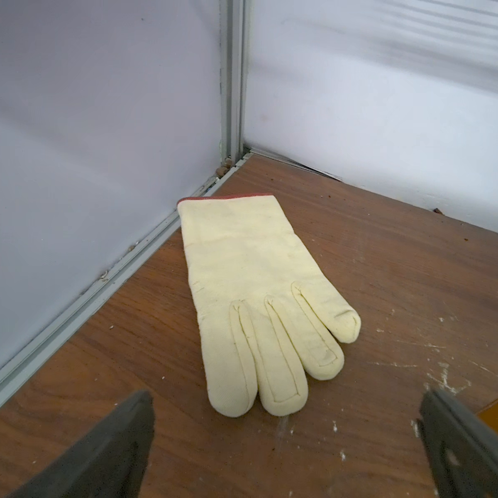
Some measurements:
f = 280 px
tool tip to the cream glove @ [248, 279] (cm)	19
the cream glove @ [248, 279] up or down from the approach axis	down
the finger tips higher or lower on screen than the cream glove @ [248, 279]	lower
